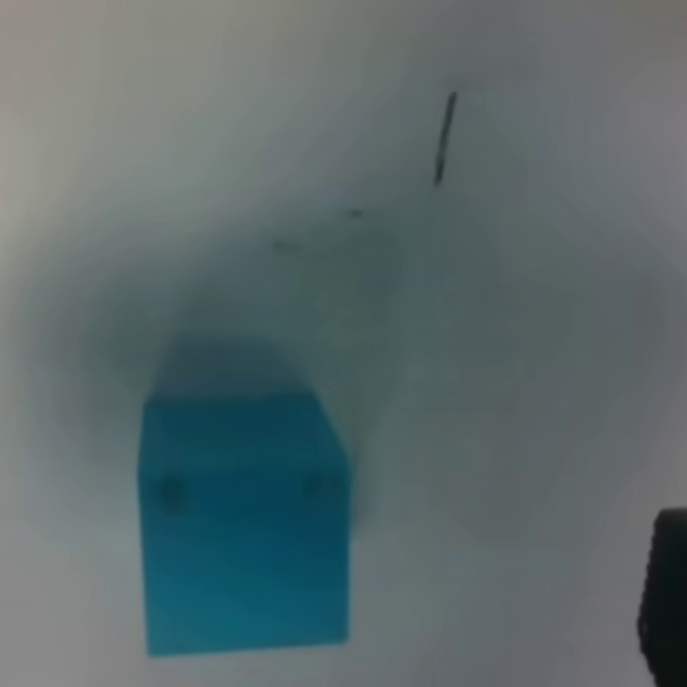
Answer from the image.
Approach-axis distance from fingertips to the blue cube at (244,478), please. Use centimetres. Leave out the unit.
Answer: 3.7
